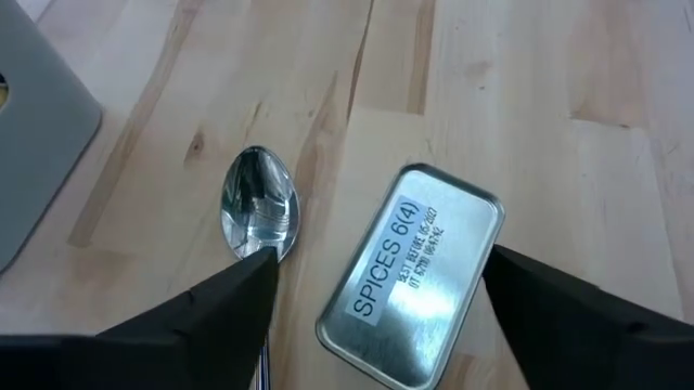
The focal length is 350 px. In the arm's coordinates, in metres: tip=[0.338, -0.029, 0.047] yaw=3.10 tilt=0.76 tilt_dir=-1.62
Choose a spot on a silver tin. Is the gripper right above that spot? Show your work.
Silver tin: pixel (388, 324)
Where the gripper would land: (382, 259)
Error right in the image ~ 0.000 m
Error up in the image ~ -0.020 m
Image right, in the arm's axes = (cos(yaw), sin(yaw)) = (cos(3.10), sin(3.10)) = (-0.999, 0.042)
Image up, in the arm's axes = (-sin(yaw), cos(yaw)) = (-0.042, -0.999)
Move = error right * image right + error up * image up = 0.000 * (-0.999, 0.042) + (-0.020) * (-0.042, -0.999) = (0.001, 0.020) m
New position = tip + move = (0.338, -0.029) + (0.001, 0.020) = (0.339, -0.009) m
Distance to move = sqrt(0.001**2 + 0.020**2) = 0.02002 m
Lined up (within 0.02 m)? 0.02002 >= 0.02, so no
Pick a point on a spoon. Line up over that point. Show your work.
Spoon: pixel (258, 191)
Where the gripper would land: (382, 259)
Error right in the image ~ -0.053 m
Error up in the image ~ 0.044 m
Image right, in the arm's axes = (cos(yaw), sin(yaw)) = (cos(3.10), sin(3.10)) = (-0.999, 0.042)
Image up, in the arm's axes = (-sin(yaw), cos(yaw)) = (-0.042, -0.999)
Move = error right * image right + error up * image up = -0.053 * (-0.999, 0.042) + 0.044 * (-0.042, -0.999) = (0.051, -0.046) m
New position = tip + move = (0.338, -0.029) + (0.051, -0.046) = (0.389, -0.075) m
Distance to move = sqrt(0.051**2 + (-0.046)**2) = 0.069 m
Lined up before moving (within 0.02 m)? 0.069 >= 0.02, so no
